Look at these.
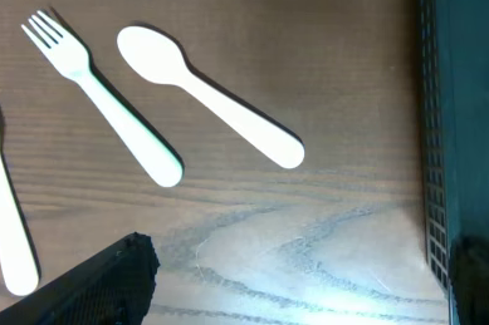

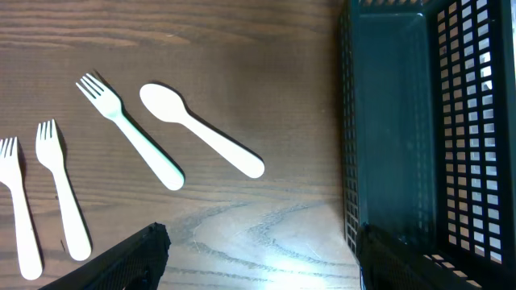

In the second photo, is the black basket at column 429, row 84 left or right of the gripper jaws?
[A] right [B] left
[A]
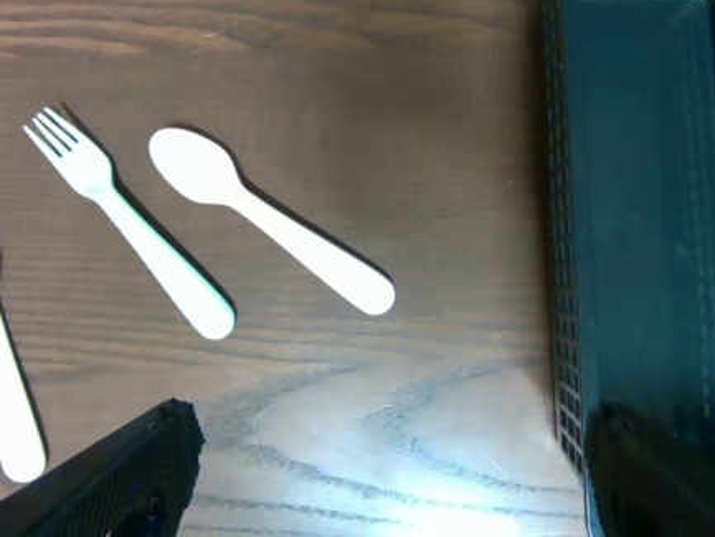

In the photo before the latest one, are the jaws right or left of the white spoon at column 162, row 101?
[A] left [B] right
[B]
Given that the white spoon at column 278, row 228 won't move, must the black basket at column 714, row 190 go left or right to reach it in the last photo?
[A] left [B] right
[A]
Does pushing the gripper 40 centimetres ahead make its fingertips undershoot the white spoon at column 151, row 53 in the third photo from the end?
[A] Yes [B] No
[B]
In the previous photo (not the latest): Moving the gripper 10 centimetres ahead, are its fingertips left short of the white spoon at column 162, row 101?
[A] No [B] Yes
[B]
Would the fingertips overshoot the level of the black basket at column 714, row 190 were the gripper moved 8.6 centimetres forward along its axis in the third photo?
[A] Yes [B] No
[B]
